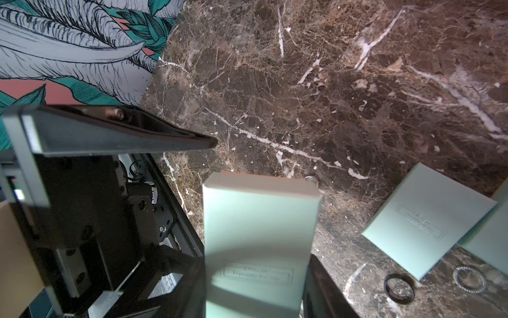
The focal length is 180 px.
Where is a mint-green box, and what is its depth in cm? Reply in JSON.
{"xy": [262, 211], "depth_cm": 7.8}
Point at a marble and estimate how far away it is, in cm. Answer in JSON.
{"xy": [343, 91], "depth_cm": 22.7}
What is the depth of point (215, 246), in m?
0.084
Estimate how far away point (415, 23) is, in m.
0.195
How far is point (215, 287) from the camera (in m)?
0.090
